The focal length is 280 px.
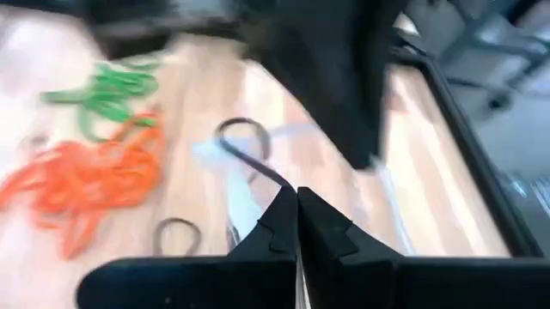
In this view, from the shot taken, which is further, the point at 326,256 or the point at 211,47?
the point at 211,47

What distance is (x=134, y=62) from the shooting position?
14.47 inches

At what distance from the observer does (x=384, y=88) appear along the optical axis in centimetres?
11.7

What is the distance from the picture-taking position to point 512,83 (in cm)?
162.2

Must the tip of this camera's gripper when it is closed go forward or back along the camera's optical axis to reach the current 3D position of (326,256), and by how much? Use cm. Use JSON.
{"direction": "back", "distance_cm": 3.8}

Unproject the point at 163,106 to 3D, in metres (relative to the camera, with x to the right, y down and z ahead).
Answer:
(-0.136, -0.057, 0.340)

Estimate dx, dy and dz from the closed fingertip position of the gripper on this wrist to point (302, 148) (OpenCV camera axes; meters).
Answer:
(0.024, -0.024, 0.245)

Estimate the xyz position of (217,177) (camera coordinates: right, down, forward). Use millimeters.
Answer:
(-63, 27, 307)

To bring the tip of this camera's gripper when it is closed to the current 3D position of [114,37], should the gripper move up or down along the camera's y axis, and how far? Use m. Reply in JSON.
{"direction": "up", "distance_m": 0.060}

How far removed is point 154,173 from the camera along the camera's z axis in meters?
0.287

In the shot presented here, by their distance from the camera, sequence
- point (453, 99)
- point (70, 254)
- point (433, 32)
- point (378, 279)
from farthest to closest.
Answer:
1. point (433, 32)
2. point (453, 99)
3. point (70, 254)
4. point (378, 279)

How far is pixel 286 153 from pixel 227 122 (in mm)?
83

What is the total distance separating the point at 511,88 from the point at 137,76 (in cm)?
203.8

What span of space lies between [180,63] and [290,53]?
12.35 inches

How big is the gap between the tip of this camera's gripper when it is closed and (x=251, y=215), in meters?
0.193

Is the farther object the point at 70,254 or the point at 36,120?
the point at 36,120

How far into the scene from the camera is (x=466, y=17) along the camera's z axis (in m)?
1.344

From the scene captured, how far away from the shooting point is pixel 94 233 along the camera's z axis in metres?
0.250

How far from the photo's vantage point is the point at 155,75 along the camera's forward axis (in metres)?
0.364

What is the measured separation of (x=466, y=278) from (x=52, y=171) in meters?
0.324

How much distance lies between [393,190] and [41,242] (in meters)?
0.367

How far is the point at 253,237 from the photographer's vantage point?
67 millimetres

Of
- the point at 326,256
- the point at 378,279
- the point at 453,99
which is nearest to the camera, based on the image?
the point at 378,279

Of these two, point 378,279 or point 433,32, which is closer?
point 378,279

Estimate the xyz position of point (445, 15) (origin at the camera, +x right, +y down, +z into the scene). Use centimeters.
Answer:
(136.1, -110.1, 222.1)

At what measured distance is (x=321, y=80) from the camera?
11.1cm

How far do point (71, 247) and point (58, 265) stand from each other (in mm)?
15
